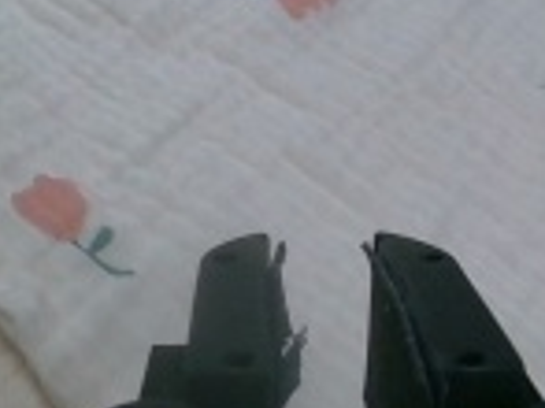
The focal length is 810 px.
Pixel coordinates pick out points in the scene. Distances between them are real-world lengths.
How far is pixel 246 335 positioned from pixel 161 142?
0.340 ft

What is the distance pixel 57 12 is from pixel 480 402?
15.4 centimetres

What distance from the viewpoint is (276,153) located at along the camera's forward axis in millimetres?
183

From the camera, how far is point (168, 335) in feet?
0.492

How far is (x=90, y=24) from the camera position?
0.195 m

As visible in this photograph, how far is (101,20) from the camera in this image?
0.644 ft

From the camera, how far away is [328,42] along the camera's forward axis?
208 mm

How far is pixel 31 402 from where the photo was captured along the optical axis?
138 mm

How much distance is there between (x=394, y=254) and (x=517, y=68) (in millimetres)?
138

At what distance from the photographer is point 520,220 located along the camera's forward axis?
18.7 cm

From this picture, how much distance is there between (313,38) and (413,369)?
14.1 cm

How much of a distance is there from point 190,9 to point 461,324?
0.469 ft

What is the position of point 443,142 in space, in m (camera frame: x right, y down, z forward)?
(0.041, -0.014, 0.197)

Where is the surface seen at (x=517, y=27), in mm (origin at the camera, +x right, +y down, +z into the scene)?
(68, -49, 229)

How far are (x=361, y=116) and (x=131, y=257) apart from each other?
6.9 centimetres

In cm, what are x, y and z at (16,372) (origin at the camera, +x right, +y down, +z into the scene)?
(-4.6, 3.0, 14.1)

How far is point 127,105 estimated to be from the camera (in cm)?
18.2

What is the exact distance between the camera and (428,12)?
22.4 cm
